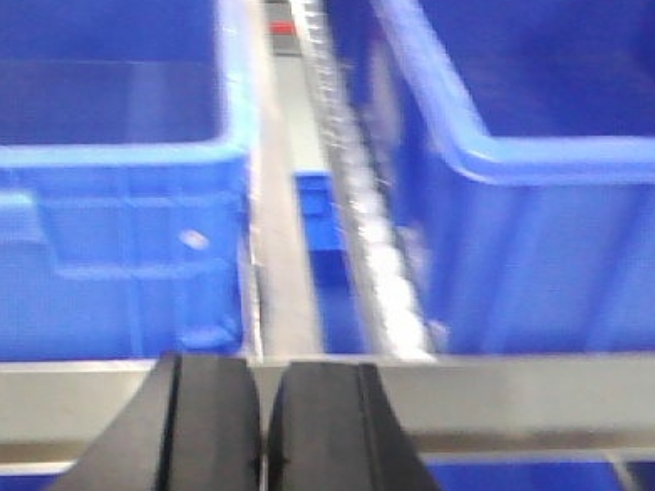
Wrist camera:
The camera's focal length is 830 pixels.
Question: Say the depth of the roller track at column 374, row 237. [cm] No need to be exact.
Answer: 64

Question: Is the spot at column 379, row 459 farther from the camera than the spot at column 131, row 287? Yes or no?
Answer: no

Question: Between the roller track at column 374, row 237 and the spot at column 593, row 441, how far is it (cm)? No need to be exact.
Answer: 20

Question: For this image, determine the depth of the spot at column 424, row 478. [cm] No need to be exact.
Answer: 10

